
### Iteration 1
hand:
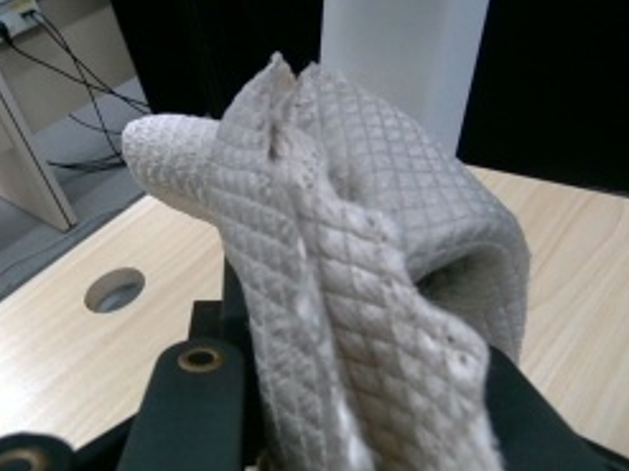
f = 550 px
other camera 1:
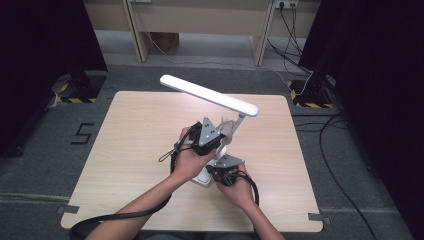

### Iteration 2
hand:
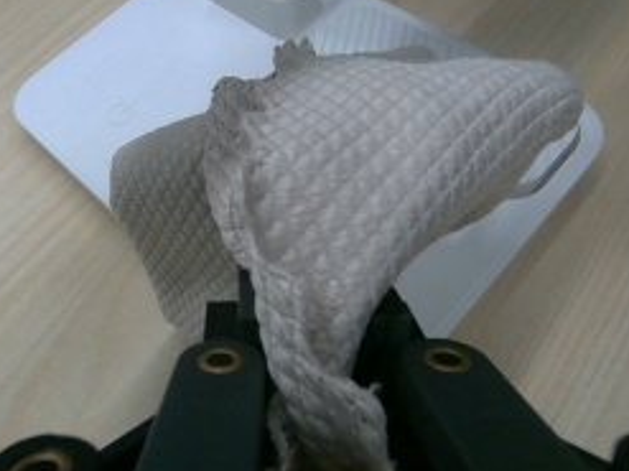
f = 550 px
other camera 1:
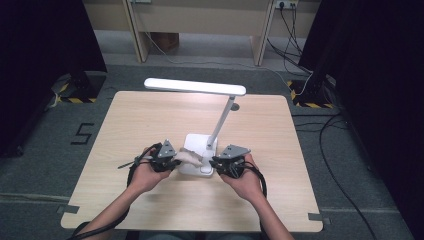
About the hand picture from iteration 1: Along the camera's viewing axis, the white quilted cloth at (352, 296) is 68 mm out.
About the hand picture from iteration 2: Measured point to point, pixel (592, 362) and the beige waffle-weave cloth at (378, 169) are 108 mm apart.
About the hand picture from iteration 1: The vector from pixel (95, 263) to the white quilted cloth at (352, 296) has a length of 430 mm.
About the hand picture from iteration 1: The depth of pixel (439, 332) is 65 mm.
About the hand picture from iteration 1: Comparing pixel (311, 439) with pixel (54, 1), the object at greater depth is pixel (54, 1).
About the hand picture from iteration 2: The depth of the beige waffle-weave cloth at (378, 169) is 85 mm.
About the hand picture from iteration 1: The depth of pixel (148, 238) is 470 mm.
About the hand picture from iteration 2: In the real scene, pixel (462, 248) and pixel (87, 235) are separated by 119 mm, point to point.
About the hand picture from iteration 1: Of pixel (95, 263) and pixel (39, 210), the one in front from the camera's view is pixel (95, 263).
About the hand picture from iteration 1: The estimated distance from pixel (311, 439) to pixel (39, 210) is 1931 mm.
